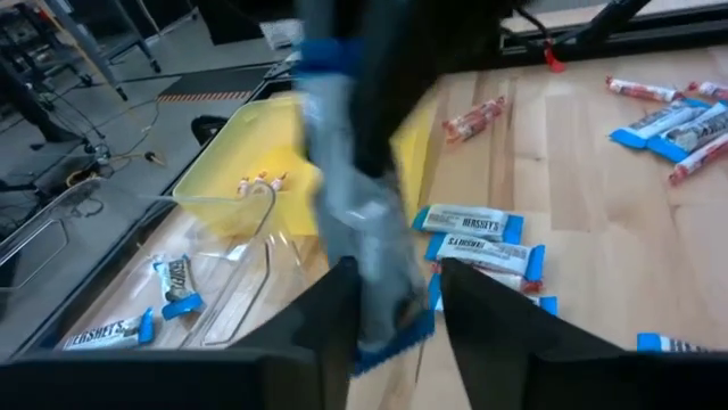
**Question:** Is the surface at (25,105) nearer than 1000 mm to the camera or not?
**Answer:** no

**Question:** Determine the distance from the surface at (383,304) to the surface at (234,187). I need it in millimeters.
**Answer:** roughly 413 mm

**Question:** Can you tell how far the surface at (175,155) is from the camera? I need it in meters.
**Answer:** roughly 2.626 m

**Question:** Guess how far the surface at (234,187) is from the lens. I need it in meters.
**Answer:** roughly 0.468 m

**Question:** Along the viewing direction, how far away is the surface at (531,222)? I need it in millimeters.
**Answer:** roughly 322 mm

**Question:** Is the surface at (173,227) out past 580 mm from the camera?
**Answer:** no

